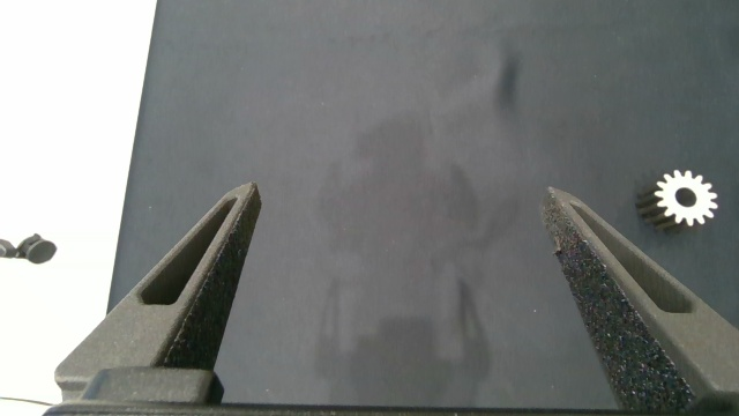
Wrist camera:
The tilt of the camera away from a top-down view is 15 deg.
